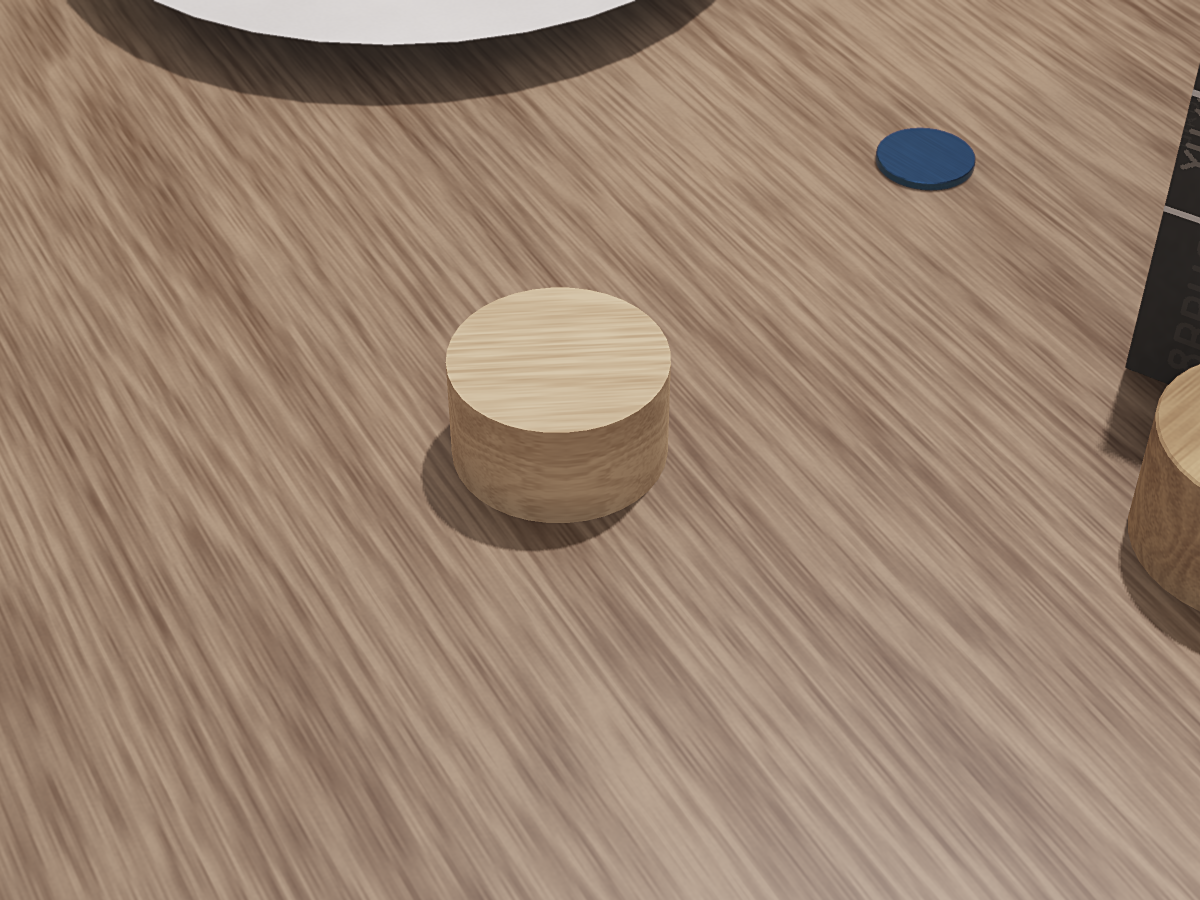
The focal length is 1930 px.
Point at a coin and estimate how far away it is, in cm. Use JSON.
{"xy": [925, 159], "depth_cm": 41.1}
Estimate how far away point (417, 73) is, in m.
0.439
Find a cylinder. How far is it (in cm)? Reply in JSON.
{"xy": [559, 404], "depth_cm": 32.4}
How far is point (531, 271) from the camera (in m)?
0.385
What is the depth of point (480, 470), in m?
0.332
